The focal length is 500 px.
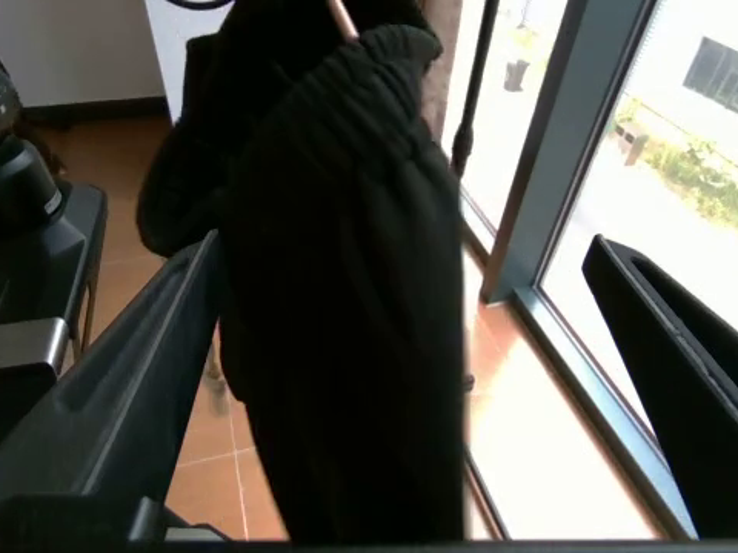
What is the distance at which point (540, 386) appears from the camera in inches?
54.11

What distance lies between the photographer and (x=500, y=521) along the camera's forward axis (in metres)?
1.118

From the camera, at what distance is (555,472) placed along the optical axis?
47.25 inches

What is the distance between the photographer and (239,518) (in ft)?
3.716

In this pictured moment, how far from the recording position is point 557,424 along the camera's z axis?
1294mm

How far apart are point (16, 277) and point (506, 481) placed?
43.33 inches

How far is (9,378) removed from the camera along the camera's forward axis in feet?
1.293

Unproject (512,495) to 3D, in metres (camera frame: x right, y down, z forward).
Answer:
(0.339, 0.519, 1.161)

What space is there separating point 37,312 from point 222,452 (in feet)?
2.995

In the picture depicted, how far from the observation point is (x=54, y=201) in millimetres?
499

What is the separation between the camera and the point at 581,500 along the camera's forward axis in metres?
1.153

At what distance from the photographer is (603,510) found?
3.726ft

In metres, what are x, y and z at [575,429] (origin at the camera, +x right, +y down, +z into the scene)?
(0.539, 0.400, 1.283)

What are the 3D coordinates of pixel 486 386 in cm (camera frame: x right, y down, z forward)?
(32.7, 30.8, 138.1)
